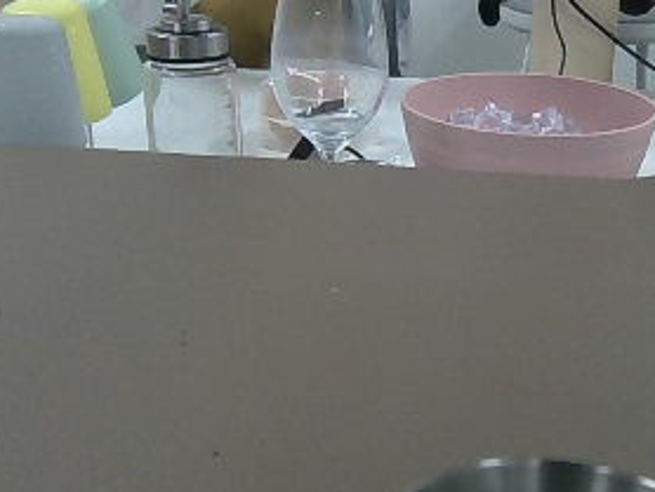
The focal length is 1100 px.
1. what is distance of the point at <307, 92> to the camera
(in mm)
710 millimeters
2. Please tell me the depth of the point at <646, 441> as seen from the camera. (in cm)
36.3 centimeters
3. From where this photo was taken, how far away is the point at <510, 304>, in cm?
46.5 centimeters
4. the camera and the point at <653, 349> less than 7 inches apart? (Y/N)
N
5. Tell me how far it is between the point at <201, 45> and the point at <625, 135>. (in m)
0.293 meters
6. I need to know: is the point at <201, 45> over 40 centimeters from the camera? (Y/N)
Y
